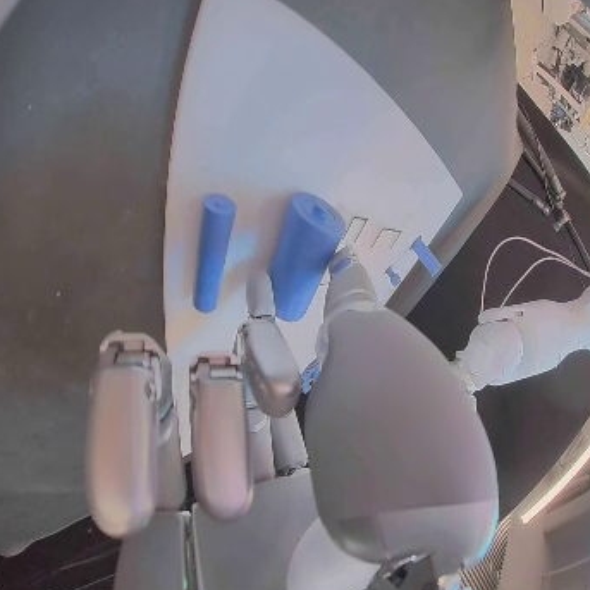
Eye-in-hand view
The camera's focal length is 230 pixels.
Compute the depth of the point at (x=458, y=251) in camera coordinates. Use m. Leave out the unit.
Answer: 0.643
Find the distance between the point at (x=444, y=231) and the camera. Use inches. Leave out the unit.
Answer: 14.5
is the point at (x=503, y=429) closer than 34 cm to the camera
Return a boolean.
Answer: False
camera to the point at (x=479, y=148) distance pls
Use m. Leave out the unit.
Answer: 0.232
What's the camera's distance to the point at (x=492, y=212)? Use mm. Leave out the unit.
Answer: 545
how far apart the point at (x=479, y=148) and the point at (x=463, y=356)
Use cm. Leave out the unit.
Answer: 27.6
